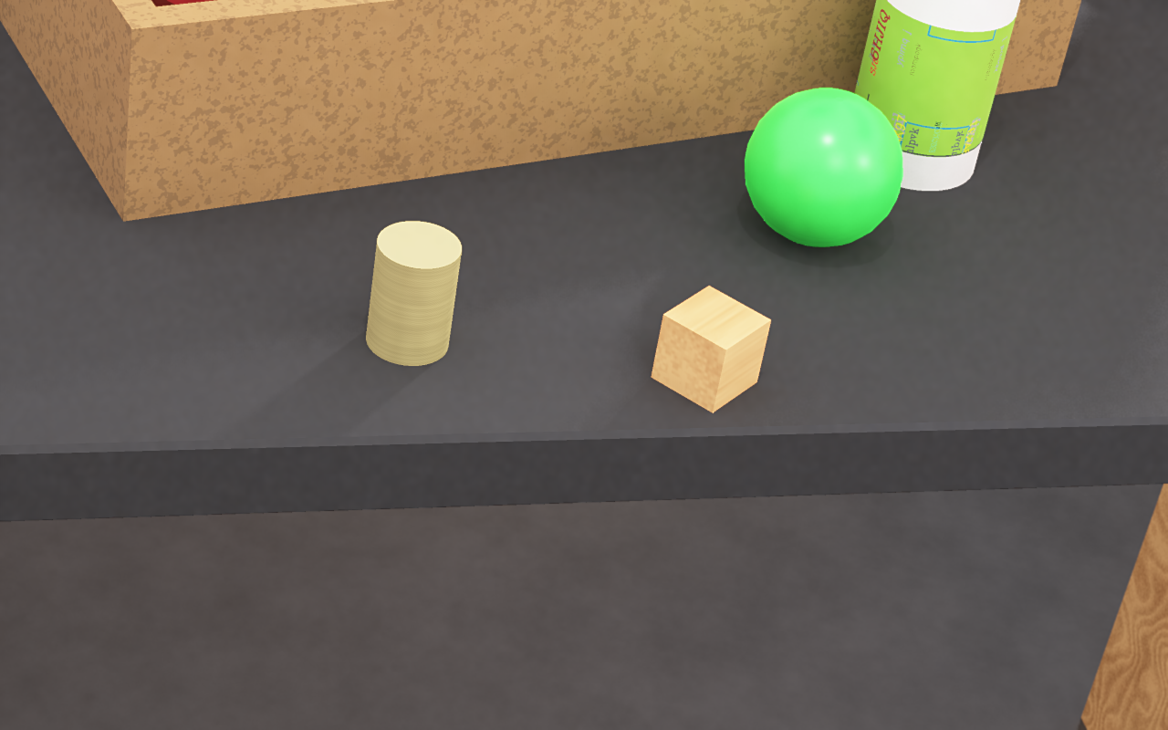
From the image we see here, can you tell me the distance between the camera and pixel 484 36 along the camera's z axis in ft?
2.963

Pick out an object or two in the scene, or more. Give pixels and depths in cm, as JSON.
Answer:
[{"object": "cylinder", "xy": [412, 293], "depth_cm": 81.8}, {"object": "ball", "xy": [823, 167], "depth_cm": 89.0}]

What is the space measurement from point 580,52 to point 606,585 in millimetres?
1038

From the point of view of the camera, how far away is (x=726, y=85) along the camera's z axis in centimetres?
97.0

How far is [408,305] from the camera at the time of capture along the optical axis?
82.0cm

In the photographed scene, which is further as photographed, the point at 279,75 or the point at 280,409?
the point at 279,75

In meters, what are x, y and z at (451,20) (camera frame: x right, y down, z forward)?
(-0.046, -0.120, 0.892)

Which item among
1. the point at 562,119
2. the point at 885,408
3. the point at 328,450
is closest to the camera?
the point at 328,450

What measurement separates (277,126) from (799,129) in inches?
7.14

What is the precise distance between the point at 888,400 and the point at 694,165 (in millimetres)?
149

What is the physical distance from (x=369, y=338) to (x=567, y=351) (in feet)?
0.218

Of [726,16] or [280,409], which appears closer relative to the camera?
[280,409]

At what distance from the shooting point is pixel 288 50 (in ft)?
2.848

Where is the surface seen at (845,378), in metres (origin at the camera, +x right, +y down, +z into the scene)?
(0.088, 0.004, 0.864)

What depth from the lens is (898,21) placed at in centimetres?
93.9

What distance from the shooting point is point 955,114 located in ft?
3.127

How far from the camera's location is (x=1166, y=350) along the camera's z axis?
0.906 metres

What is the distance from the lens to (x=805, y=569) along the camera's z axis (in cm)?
197.6
